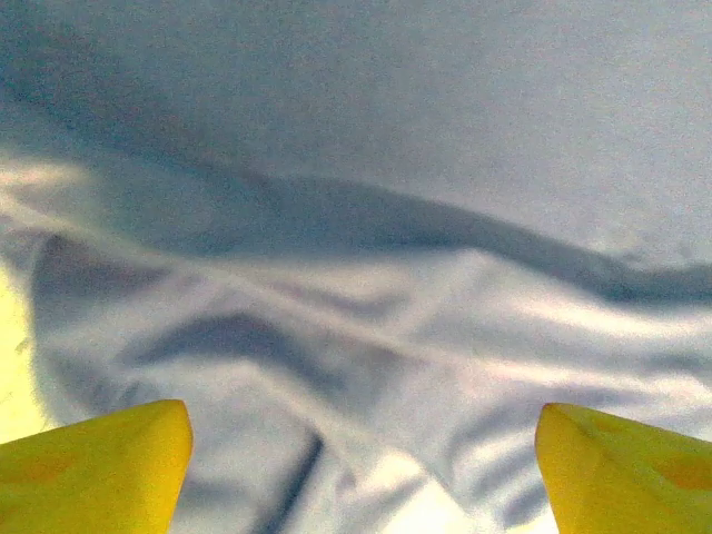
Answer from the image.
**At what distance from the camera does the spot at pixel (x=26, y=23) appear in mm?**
109 millimeters

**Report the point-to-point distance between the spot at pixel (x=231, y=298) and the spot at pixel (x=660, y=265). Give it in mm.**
168 millimeters

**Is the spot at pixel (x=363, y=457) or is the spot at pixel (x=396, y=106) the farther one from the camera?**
the spot at pixel (x=363, y=457)

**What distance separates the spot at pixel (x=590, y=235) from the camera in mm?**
163 millimeters

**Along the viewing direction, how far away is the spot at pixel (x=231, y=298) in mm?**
141 millimeters

